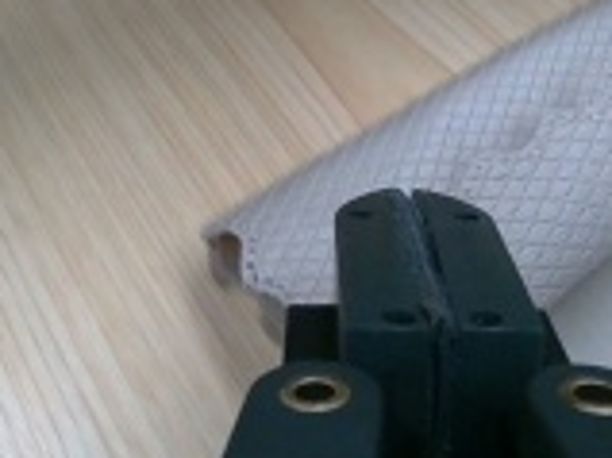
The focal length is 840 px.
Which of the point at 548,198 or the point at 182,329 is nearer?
the point at 548,198

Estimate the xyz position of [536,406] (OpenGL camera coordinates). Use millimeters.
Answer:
(19, -15, -70)

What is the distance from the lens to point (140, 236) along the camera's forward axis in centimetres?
15.0

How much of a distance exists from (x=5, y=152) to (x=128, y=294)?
42mm

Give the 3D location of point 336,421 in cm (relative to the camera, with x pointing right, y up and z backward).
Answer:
(0.3, -1.6, -6.8)

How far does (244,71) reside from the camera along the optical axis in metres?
0.17

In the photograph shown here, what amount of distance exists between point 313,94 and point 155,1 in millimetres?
45

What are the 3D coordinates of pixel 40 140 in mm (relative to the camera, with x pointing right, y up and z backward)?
(-51, 17, -164)

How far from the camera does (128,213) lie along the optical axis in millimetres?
153

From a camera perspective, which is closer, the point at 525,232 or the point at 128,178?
the point at 525,232

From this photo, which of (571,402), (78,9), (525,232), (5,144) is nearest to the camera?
(571,402)

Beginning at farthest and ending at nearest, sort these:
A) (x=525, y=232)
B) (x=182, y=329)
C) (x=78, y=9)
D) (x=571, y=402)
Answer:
(x=78, y=9) > (x=182, y=329) > (x=525, y=232) > (x=571, y=402)

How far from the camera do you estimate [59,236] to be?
0.494ft

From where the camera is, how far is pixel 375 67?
17.2cm

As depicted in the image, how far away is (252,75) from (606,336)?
0.285 feet

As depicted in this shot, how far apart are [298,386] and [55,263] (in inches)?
3.38

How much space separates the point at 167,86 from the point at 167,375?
2.53 inches

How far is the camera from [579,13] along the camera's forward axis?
163 millimetres

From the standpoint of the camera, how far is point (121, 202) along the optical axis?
15.4 centimetres

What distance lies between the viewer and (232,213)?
13.9 centimetres

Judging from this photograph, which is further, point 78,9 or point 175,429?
point 78,9

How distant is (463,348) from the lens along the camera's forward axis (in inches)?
3.01

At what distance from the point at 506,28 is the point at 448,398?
4.76 inches
